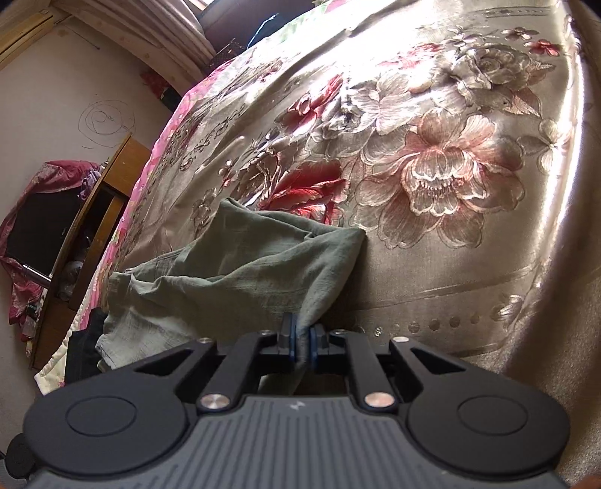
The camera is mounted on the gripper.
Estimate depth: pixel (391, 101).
21.7 centimeters

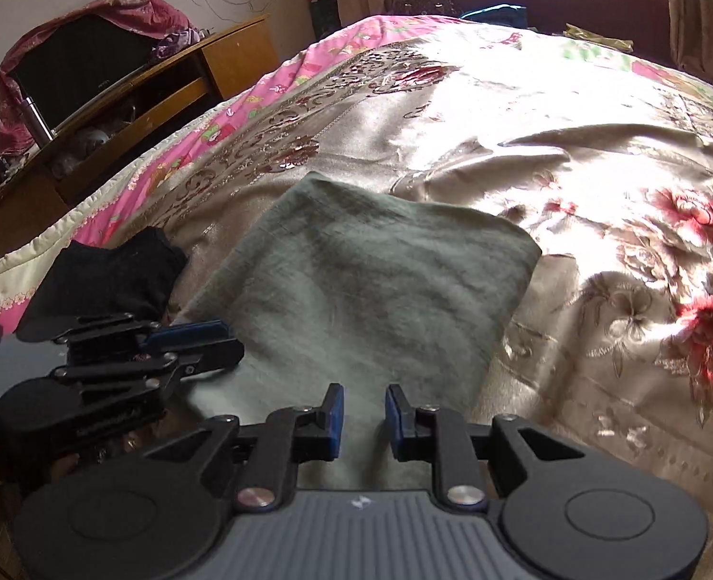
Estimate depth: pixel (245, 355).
20.8 centimeters

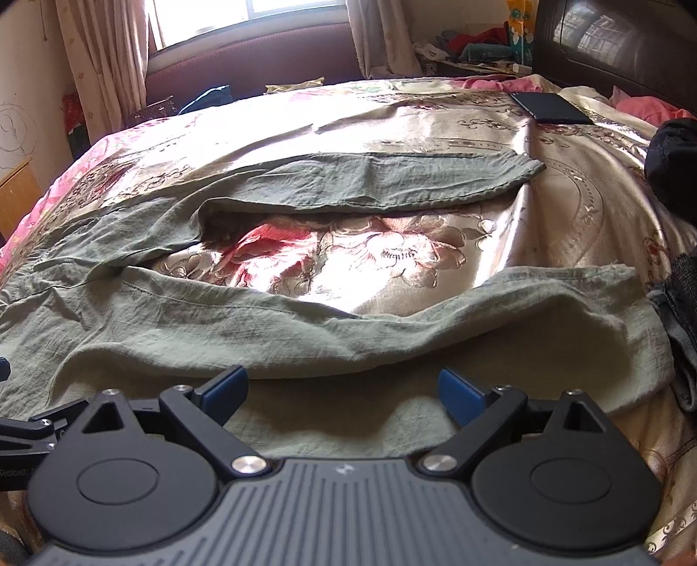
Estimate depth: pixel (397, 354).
16.7 centimeters

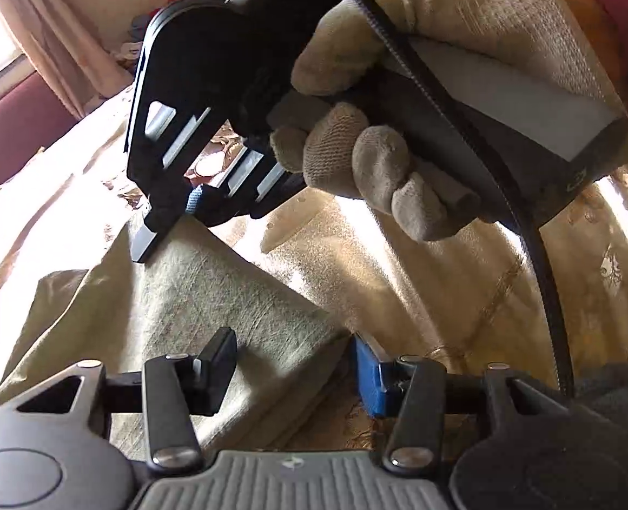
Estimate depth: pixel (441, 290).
17.8 centimeters

